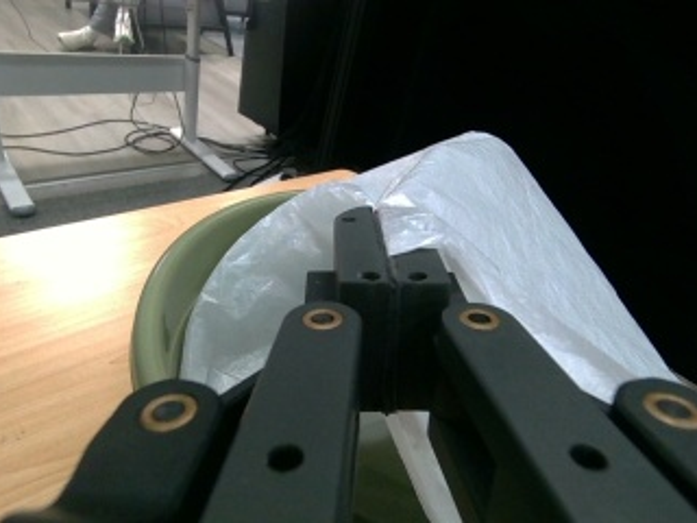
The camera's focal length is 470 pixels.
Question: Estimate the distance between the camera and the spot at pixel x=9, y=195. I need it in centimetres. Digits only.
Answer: 150

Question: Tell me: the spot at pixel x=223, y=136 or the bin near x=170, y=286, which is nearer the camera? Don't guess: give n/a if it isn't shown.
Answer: bin near x=170, y=286

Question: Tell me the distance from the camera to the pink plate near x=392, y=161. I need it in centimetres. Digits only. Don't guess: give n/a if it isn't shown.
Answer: n/a

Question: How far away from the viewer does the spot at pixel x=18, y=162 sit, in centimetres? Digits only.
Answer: 173

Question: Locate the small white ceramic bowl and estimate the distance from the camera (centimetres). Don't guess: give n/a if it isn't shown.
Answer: n/a

